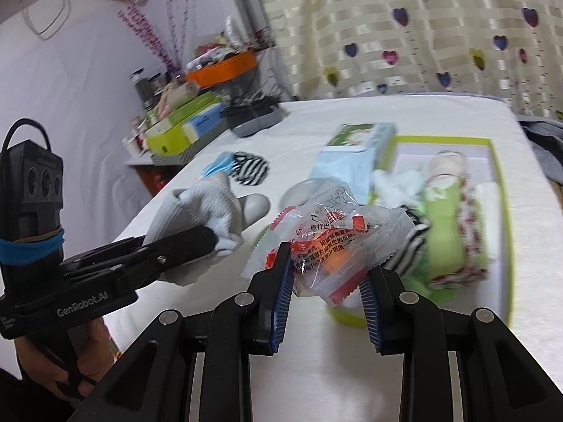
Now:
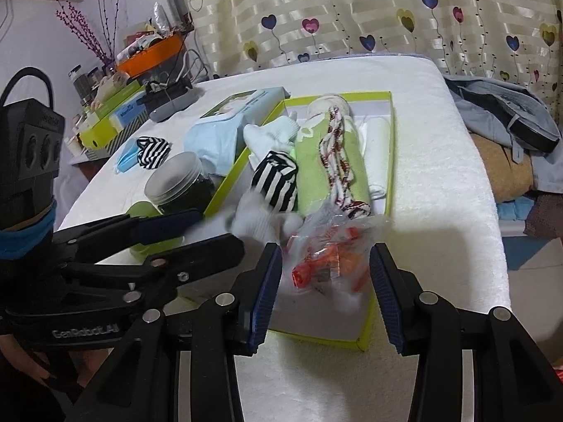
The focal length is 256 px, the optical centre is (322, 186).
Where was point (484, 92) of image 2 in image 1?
[545, 133]
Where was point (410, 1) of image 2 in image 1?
[483, 42]
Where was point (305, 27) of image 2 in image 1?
[385, 59]
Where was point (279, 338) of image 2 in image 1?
hidden
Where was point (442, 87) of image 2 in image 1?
[521, 133]
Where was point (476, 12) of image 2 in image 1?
[537, 53]
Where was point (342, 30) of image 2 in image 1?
[418, 64]
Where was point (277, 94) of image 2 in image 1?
[391, 130]
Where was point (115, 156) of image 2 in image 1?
[195, 166]
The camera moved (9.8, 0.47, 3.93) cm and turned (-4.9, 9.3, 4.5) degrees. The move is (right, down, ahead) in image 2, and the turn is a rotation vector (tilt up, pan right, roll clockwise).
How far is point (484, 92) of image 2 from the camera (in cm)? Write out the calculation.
In image 1: (545, 133)
Lens distortion: too large to triangulate
Estimated depth ~ 50.4 cm
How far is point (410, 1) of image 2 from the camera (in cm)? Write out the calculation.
In image 1: (483, 42)
Lens distortion: too large to triangulate
Estimated depth ~ 52.8 cm
